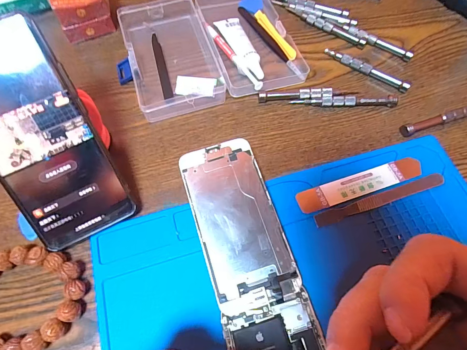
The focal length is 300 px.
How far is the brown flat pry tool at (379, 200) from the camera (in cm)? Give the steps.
Edge pixels: (315, 222), (444, 178)
Real size across the line of sight ≈ 11.6 cm
Size in the image = sqrt((444 - 315)^2 + (222 - 178)^2) = 136 px
Distance from the camera = focal length * real size / size in the image = 300 * 11.6 / 136 = 25.6 cm
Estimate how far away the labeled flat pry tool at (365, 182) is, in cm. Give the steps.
Edge pixels: (297, 205), (420, 164)
Real size across the line of sight ≈ 11.4 cm
Size in the image = sqrt((420 - 297)^2 + (205 - 164)^2) = 130 px
Distance from the camera = focal length * real size / size in the image = 300 * 11.4 / 130 = 26.3 cm
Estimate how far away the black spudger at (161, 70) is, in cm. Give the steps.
Edge pixels: (154, 33), (169, 98)
Real size across the line of sight ≈ 7.3 cm
Size in the image = sqrt((169 - 154)^2 + (98 - 33)^2) = 67 px
Distance from the camera = focal length * real size / size in the image = 300 * 7.3 / 67 = 32.7 cm
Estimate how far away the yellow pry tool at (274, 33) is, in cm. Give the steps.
Edge pixels: (256, 11), (295, 58)
Real size across the line of sight ≈ 6.9 cm
Size in the image = sqrt((295 - 256)^2 + (58 - 11)^2) = 61 px
Distance from the camera = focal length * real size / size in the image = 300 * 6.9 / 61 = 33.9 cm
